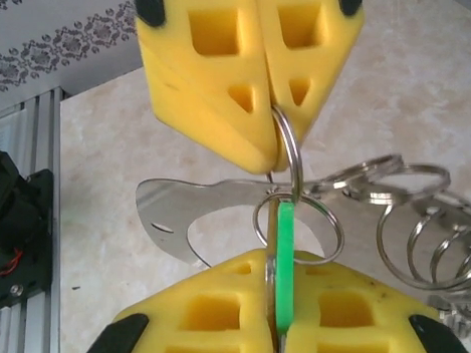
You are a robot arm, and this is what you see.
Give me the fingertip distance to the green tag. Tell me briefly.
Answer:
About 0.049 meters from the green tag.
